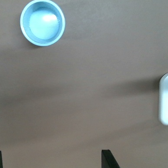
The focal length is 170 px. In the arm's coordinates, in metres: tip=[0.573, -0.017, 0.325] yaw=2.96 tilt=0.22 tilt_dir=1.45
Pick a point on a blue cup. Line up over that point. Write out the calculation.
Blue cup: pixel (42, 22)
Where the gripper would land: (56, 74)
Offset right in the picture ≈ -0.033 m
Offset up in the picture ≈ 0.135 m
Picture right, in the arm's axes = (cos(yaw), sin(yaw)) = (cos(2.96), sin(2.96)) = (-0.984, 0.181)
Picture up, in the arm's axes = (-sin(yaw), cos(yaw)) = (-0.181, -0.984)
Move = offset right × picture right + offset up × picture up = -0.033 × (-0.984, 0.181) + 0.135 × (-0.181, -0.984) = (0.008, -0.139) m
Target = tip + move = (0.573, -0.017) + (0.008, -0.139) = (0.581, -0.156) m
Distance to move = √(0.008² + (-0.139)²) = 0.139 m
Already lined up (within 0.02 m)? 0.139 ≥ 0.02, so no
